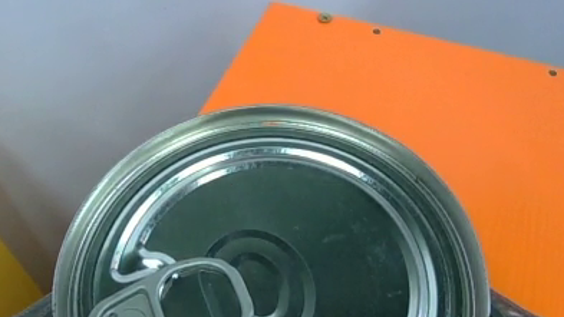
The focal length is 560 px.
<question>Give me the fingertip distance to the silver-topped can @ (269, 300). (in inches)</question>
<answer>1.7 in.</answer>
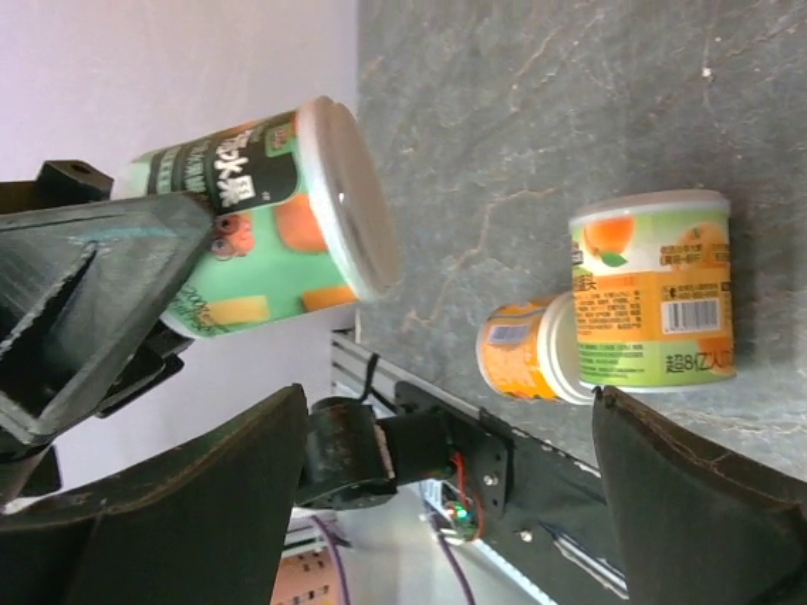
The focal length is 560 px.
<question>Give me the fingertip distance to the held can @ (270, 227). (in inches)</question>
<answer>2.8 in.</answer>
